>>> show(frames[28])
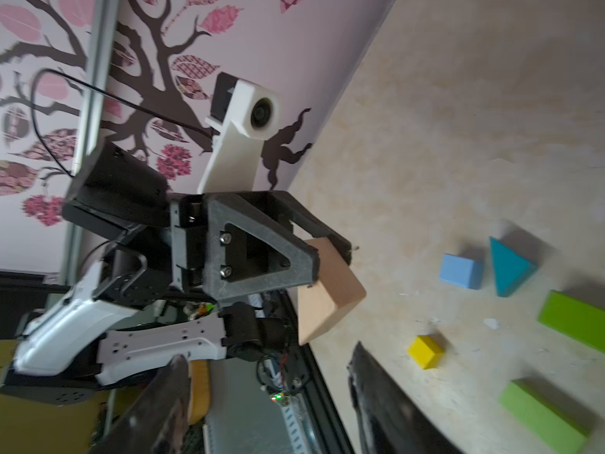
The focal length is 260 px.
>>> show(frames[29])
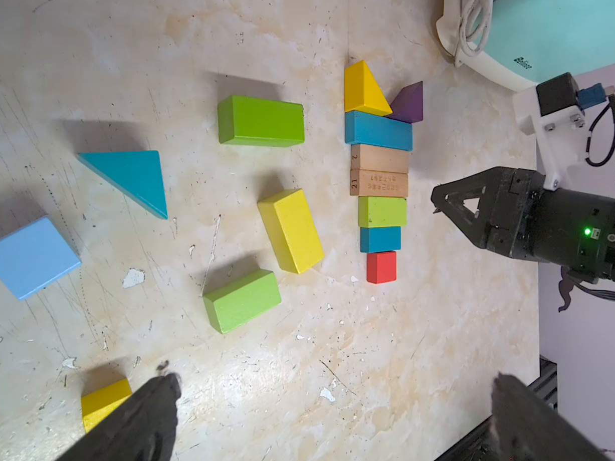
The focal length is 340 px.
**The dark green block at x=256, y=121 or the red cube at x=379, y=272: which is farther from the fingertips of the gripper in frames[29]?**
red cube

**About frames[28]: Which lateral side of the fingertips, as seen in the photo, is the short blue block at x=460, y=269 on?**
right

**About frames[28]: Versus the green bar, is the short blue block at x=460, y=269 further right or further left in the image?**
left

